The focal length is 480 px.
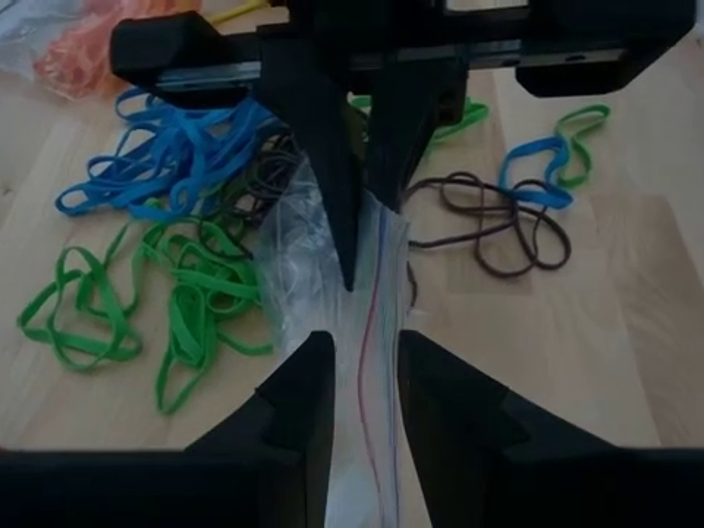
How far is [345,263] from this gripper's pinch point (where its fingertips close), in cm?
6.3

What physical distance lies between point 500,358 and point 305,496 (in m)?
0.185

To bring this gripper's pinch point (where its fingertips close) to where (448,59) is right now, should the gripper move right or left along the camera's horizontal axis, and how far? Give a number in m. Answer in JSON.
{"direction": "right", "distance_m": 0.026}

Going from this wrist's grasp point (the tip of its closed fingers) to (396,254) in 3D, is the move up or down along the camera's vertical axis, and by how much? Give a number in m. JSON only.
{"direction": "up", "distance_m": 0.023}

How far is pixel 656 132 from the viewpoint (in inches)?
12.14

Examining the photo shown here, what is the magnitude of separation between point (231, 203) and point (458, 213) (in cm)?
13.0

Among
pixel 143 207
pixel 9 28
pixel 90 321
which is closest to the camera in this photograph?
pixel 90 321

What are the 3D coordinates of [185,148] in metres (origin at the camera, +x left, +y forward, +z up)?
(0.099, 0.276, 0.068)

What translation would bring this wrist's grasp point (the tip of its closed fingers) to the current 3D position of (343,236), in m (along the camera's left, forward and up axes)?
(0.007, 0.058, 0.030)

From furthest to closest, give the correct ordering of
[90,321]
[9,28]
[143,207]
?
[9,28], [143,207], [90,321]

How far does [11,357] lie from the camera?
0.227m

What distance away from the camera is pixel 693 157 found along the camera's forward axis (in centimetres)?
29.7

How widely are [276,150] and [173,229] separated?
76 millimetres

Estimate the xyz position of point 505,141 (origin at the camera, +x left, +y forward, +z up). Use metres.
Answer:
(-0.096, 0.304, 0.077)

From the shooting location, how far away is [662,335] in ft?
0.774

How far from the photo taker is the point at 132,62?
0.163m

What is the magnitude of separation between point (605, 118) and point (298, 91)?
24.2 cm

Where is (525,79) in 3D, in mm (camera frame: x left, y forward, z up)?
(-65, 182, 69)

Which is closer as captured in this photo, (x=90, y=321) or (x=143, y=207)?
(x=90, y=321)

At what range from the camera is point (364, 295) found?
0.544 feet

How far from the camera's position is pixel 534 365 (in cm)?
22.7

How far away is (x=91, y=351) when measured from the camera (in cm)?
22.6

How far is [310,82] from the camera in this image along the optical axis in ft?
0.504

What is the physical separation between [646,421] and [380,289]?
0.145 m

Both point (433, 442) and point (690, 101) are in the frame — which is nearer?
point (433, 442)

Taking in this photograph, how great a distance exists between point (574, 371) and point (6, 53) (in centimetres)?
43.2

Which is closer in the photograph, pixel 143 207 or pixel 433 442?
pixel 433 442
